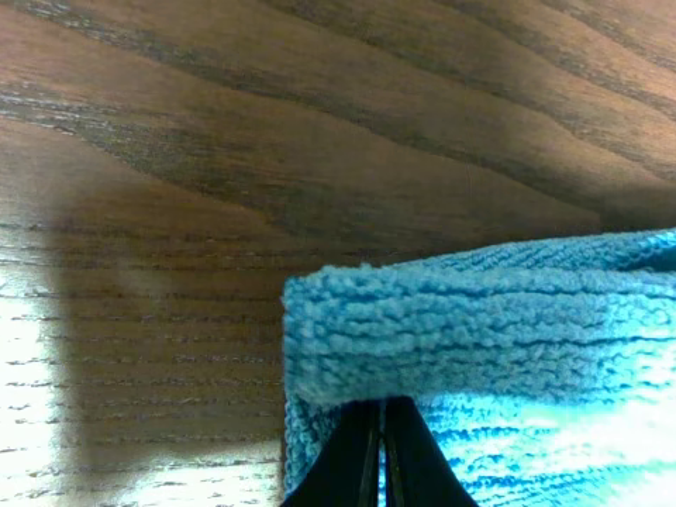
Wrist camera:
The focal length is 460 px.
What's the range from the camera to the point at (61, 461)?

Somewhere near 3.3 inches.

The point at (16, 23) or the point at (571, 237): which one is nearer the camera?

That would be the point at (16, 23).

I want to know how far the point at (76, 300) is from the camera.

Roughly 3.1 inches.

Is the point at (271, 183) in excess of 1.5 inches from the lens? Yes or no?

yes

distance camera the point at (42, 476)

It's about 3.3 inches away.

